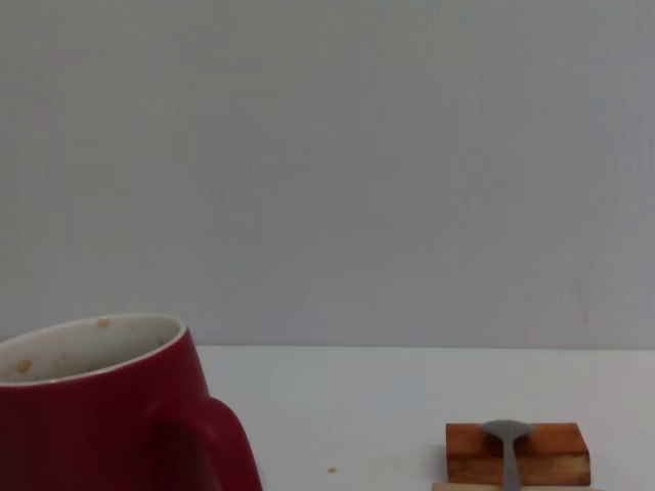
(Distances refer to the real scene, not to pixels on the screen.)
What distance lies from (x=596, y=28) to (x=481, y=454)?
0.264m

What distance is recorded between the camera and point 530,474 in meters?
0.274

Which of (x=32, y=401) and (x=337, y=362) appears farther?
(x=337, y=362)

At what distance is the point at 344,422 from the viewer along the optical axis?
1.136ft

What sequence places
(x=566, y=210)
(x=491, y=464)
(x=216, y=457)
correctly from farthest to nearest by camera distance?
(x=566, y=210), (x=491, y=464), (x=216, y=457)

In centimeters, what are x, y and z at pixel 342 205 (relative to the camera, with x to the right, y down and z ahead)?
(0.6, -3.0, 44.3)

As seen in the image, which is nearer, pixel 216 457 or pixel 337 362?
pixel 216 457

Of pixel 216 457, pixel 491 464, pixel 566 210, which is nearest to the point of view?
pixel 216 457

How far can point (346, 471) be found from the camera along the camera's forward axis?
29.7 centimetres

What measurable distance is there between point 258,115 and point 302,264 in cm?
11.3

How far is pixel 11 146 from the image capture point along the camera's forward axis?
0.496 m

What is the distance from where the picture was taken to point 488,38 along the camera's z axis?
1.291ft

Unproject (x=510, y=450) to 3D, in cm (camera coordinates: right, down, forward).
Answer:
(7.7, 9.0, 27.6)

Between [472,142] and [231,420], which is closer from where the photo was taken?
[231,420]

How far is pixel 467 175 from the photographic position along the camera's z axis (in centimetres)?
41.9

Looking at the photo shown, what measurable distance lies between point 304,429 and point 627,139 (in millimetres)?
266

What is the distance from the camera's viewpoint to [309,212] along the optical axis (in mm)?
450

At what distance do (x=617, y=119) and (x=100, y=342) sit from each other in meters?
0.326

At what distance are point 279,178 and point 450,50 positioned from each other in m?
0.146

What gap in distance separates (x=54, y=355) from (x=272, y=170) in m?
0.221

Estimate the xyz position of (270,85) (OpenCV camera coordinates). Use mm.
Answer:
(-44, -112, 432)

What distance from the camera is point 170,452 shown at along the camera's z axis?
220 mm

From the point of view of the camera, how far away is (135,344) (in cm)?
27.9
